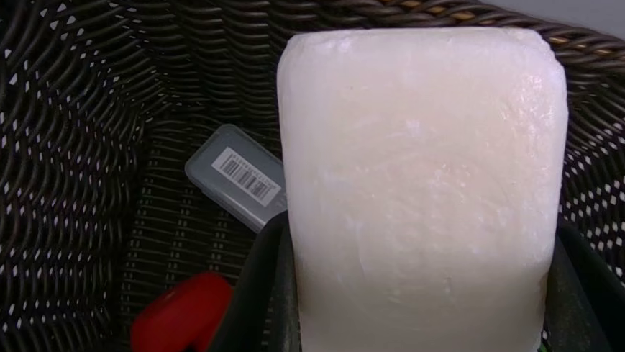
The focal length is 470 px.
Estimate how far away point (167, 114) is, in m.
0.260
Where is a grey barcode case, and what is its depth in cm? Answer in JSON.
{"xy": [239, 176], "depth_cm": 24.7}
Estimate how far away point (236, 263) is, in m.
0.254
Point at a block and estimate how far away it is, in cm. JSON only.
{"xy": [419, 196], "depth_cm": 9.5}
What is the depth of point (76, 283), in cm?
21.7
